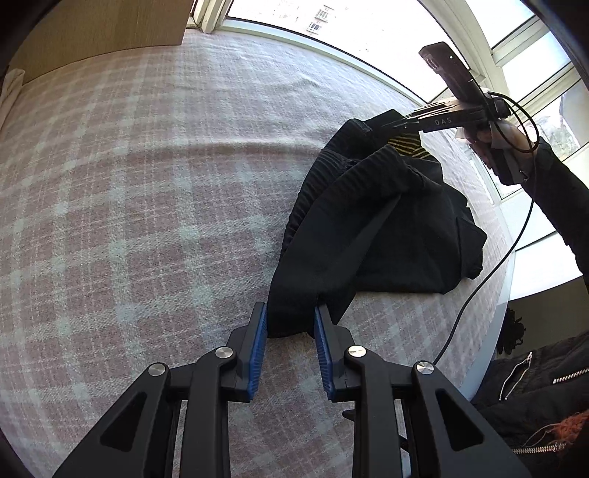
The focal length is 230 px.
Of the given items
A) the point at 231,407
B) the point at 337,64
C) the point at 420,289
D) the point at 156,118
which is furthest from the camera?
the point at 337,64

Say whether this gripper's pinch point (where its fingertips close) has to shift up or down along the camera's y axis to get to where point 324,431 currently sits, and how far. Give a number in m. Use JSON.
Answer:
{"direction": "down", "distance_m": 0.087}

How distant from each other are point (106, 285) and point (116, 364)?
0.043 metres

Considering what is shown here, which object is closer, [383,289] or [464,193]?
[383,289]

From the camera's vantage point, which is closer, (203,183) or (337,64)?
(203,183)

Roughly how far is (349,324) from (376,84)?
58.9 cm

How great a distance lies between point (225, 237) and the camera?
0.432 feet

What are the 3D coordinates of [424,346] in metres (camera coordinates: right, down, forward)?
(0.131, 0.098, 0.181)

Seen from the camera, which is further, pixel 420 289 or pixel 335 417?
pixel 420 289

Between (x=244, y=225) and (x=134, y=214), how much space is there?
2.79 inches

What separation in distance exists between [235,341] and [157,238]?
0.074m

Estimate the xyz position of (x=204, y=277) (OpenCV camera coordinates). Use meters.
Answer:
(-0.049, 0.016, 0.118)

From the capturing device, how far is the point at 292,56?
0.288 meters

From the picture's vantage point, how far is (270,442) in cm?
9.6

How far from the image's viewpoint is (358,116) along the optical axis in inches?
11.09

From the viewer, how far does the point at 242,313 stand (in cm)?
12.1

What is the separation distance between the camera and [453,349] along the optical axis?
20.7cm

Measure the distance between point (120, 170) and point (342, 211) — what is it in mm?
157

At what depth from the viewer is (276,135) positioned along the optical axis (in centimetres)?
18.4

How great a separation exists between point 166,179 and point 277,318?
0.363 feet

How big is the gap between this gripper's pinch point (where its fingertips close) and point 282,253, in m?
0.033

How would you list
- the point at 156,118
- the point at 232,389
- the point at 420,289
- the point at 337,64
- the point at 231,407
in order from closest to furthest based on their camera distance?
the point at 232,389 < the point at 231,407 < the point at 156,118 < the point at 420,289 < the point at 337,64

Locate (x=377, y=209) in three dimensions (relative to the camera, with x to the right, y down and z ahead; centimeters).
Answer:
(6.5, -3.0, 16.3)

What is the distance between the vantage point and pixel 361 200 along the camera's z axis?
156 mm

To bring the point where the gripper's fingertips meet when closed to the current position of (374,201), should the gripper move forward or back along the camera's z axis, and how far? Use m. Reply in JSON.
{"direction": "forward", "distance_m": 0.031}

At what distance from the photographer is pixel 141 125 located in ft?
0.418

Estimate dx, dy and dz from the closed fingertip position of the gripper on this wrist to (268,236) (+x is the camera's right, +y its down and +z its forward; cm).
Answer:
(-1.5, -4.2, 1.5)
